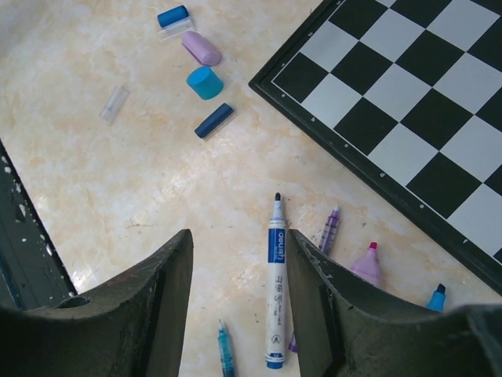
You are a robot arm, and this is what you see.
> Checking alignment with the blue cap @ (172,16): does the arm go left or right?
left
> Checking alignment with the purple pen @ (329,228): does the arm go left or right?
right
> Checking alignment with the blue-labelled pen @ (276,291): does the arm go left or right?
right
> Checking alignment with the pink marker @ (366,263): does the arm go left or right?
right
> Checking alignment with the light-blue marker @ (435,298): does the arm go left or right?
right
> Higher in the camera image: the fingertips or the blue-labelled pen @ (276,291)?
the fingertips
